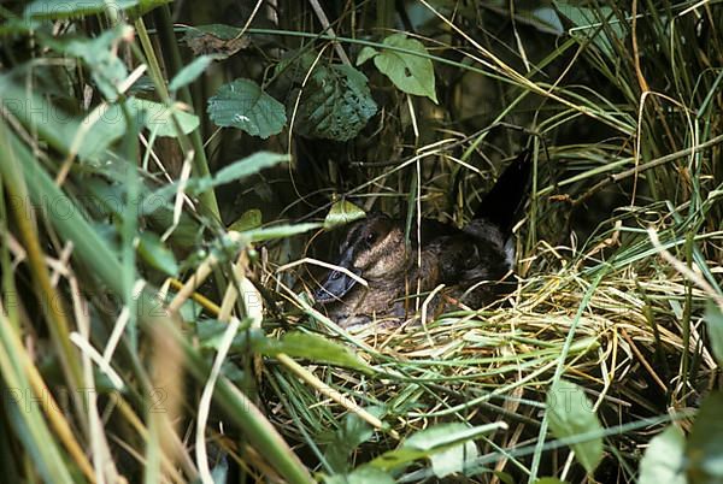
The broad serrated leaf at (313, 349) sits one hundred four centimetres from the camera.
The green leaf at (438, 448) sits one hundred five centimetres from the camera.
The duck sits one hundred fifty-three centimetres from the camera.
The spot at (712, 110) sits one hundred thirty-nine centimetres from the camera.
The spot at (189, 356) sits one hundred one centimetres from the camera.
The spot at (513, 348) sits one hundred twenty-eight centimetres from the camera.
